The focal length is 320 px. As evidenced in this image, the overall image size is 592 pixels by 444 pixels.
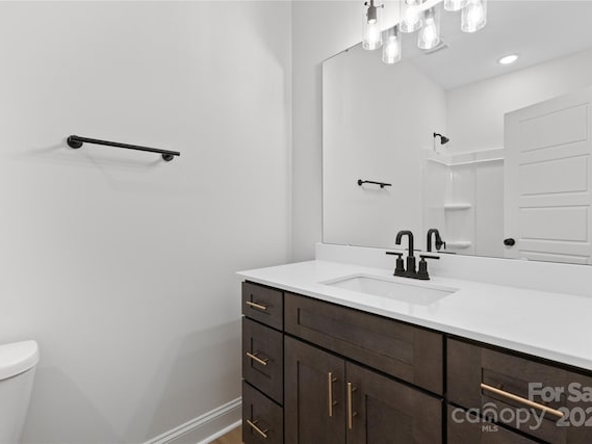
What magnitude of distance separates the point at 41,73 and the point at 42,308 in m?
0.84

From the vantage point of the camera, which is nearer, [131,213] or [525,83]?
[525,83]

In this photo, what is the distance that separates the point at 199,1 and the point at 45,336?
1606mm

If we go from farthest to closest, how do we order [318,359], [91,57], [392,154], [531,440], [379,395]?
1. [392,154]
2. [91,57]
3. [318,359]
4. [379,395]
5. [531,440]

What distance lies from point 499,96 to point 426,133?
0.97 ft

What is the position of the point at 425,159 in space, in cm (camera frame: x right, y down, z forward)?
(57, -28, 139)

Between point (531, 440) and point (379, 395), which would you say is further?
point (379, 395)

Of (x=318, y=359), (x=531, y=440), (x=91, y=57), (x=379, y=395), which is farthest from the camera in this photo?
(x=91, y=57)

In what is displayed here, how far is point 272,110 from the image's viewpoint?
1.90 meters

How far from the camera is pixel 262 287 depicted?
1.30 metres

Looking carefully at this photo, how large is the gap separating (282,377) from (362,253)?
0.72 metres

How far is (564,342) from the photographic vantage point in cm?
63

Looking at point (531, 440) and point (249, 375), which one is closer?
point (531, 440)

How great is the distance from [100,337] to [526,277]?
5.36ft

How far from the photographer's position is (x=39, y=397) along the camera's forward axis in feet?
3.81

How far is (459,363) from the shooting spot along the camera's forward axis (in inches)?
28.8

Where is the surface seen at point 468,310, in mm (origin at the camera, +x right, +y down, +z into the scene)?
(471, 240, 849)

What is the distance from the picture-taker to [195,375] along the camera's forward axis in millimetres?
1586

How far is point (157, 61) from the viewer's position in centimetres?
144

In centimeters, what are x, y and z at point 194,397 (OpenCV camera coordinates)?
(-50, 87, 158)

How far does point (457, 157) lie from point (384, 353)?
86 cm

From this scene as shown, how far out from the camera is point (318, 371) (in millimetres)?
1061

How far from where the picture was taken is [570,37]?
3.39 ft
